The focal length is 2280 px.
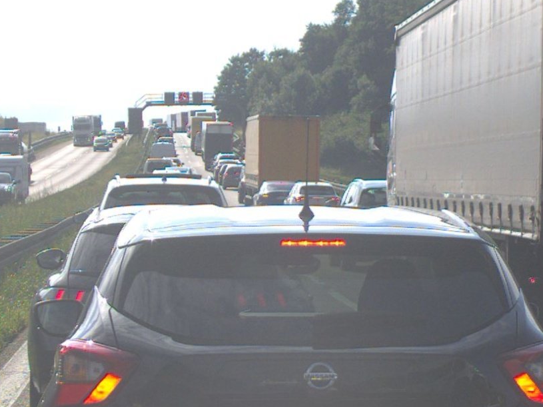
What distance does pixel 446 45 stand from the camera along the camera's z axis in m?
31.0

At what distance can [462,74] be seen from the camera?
95.0ft

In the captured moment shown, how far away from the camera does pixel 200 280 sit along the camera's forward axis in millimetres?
6628

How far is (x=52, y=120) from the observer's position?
6.55m

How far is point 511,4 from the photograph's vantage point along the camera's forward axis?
2439cm

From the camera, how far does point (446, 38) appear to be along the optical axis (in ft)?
101

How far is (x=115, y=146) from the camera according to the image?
6693mm

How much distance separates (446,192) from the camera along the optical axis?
100 feet

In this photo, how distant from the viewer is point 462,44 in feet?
96.2
